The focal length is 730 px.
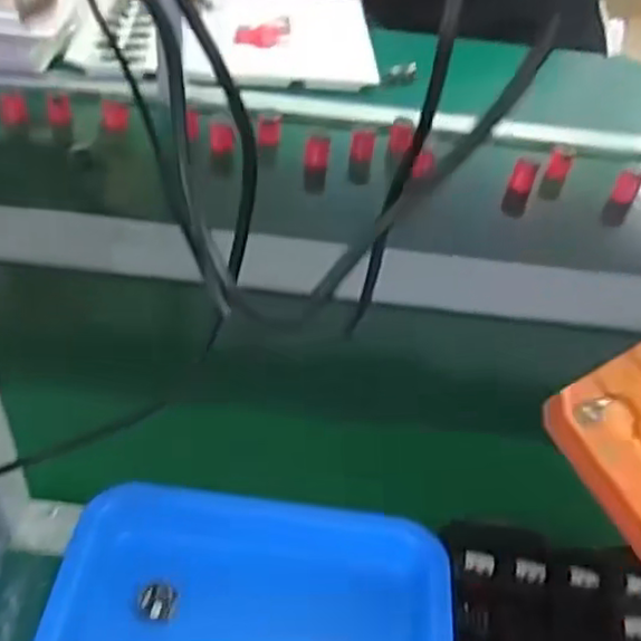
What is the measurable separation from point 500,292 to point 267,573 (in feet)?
2.311

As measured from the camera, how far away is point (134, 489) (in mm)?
521

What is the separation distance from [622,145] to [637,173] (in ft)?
0.251

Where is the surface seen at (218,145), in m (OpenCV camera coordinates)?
(-0.138, -0.232, 0.994)

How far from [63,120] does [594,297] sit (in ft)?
2.636

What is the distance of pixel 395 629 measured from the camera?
528 millimetres

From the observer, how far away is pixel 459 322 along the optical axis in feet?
2.628

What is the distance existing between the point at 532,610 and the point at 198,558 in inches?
9.46

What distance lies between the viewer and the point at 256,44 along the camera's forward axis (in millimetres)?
1145

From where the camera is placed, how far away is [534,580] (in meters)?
0.517

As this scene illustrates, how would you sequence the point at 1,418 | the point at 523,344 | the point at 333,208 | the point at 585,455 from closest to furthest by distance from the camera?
1. the point at 585,455
2. the point at 1,418
3. the point at 523,344
4. the point at 333,208

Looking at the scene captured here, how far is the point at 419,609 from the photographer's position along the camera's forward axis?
0.495 m

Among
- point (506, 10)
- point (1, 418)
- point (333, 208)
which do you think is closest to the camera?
point (1, 418)

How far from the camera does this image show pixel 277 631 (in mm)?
516

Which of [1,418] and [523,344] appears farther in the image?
[523,344]

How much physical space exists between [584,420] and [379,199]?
75.5cm

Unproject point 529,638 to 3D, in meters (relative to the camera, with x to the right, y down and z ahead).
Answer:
(0.144, 0.219, 0.492)

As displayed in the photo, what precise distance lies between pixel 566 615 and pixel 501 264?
68.4 cm

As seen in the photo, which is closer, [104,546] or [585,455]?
[585,455]

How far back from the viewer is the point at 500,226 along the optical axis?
42.99 inches

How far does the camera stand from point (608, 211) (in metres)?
1.056

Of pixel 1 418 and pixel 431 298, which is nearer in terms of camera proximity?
pixel 1 418

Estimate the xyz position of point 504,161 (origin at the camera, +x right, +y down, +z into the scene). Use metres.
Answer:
(0.256, -0.220, 1.059)
